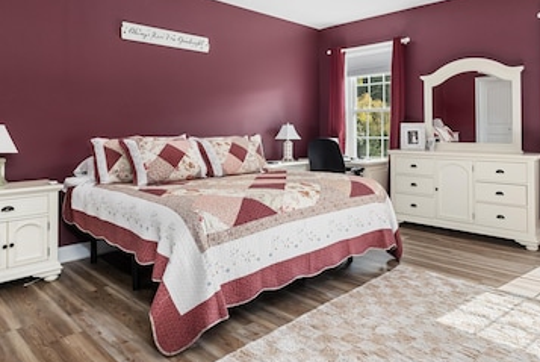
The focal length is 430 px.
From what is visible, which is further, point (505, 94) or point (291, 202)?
point (505, 94)

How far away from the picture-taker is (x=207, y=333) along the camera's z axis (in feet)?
8.14

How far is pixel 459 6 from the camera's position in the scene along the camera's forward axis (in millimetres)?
4347

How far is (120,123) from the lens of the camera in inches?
160

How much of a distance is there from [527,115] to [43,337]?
428cm

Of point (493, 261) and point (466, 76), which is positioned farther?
point (466, 76)

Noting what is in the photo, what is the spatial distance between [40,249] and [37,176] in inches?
27.2

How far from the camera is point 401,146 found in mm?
4860

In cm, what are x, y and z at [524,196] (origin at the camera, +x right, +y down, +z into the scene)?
(233, 13, 379)

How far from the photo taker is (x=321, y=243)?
2967 millimetres

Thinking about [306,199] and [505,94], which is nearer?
[306,199]

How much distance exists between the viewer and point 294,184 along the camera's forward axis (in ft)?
10.3

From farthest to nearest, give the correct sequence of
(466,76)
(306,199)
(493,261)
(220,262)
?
(466,76)
(493,261)
(306,199)
(220,262)

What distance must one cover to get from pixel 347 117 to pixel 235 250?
3.65 meters

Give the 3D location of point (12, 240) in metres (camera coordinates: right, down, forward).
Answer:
(-1.75, 0.38, 3.17)

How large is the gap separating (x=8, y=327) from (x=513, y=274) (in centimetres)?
333

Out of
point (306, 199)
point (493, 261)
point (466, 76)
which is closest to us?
point (306, 199)

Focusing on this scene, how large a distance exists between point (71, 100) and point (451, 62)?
380 centimetres

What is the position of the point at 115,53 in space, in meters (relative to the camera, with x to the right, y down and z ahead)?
(-1.41, -1.19, 3.96)

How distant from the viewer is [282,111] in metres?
5.49

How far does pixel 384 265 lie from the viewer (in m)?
3.48

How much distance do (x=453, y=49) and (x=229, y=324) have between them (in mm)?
3713

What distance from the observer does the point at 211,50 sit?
4.65 metres
